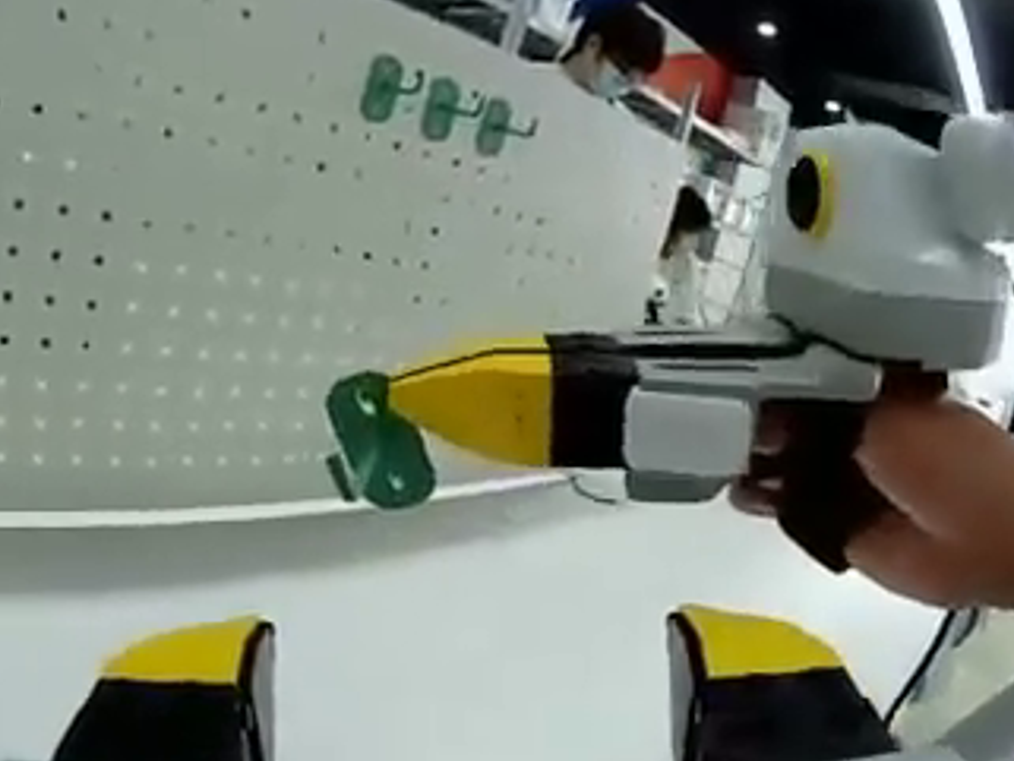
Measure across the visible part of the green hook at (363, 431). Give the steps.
Real size ~ 4.0 cm
Edge pixels: (340, 384), (401, 506)
Size in pixels = sqrt((401 - 340)**2 + (506 - 384)**2) = 136 px
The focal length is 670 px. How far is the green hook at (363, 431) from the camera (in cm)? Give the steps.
Depth = focal length * real size / size in pixels = 670 * 4.0 / 136 = 19.7 cm
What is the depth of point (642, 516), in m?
0.650
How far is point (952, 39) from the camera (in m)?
2.586
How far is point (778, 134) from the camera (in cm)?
483.0
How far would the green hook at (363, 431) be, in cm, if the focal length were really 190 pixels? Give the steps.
Depth = focal length * real size / size in pixels = 190 * 4.0 / 136 = 5.6 cm
